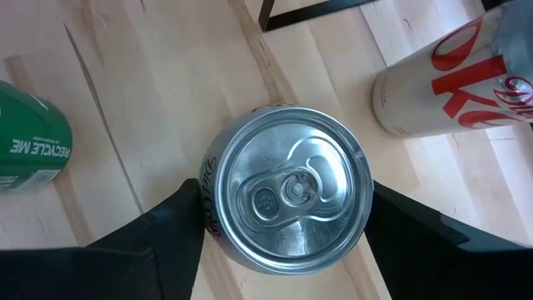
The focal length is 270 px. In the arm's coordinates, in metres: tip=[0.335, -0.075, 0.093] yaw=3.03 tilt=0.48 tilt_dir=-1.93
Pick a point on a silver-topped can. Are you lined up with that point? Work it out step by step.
Silver-topped can: pixel (286, 200)
Where the gripper would land: (291, 193)
Gap right in the picture ≈ -0.006 m
Gap up in the picture ≈ -0.001 m
Picture right, in the arm's axes = (cos(yaw), sin(yaw)) = (cos(3.03), sin(3.03)) = (-0.994, 0.111)
Picture up, in the arm's axes = (-sin(yaw), cos(yaw)) = (-0.111, -0.994)
Move = gap right × picture right + gap up × picture up = -0.006 × (-0.994, 0.111) + (-0.001) × (-0.111, -0.994) = (0.006, 0.000) m
Goal = tip + move = (0.335, -0.075) + (0.006, 0.000) = (0.341, -0.075) m
Distance to move = √(0.006² + 0.000²) = 0.006 m
Lined up (within 0.02 m)? 0.006 < 0.02, so yes
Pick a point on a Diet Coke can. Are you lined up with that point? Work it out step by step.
Diet Coke can: pixel (440, 79)
Where the gripper would land: (291, 193)
Gap right in the picture ≈ 0.096 m
Gap up in the picture ≈ 0.064 m
Picture right, in the arm's axes = (cos(yaw), sin(yaw)) = (cos(3.03), sin(3.03)) = (-0.994, 0.111)
Picture up, in the arm's axes = (-sin(yaw), cos(yaw)) = (-0.111, -0.994)
Move = gap right × picture right + gap up × picture up = 0.096 × (-0.994, 0.111) + 0.064 × (-0.111, -0.994) = (-0.103, -0.053) m
Goal = tip + move = (0.335, -0.075) + (-0.103, -0.053) = (0.232, -0.128) m
Distance to move = √((-0.103)² + (-0.053)²) = 0.116 m
Lined up (within 0.02 m)? 0.116 ≥ 0.02, so no
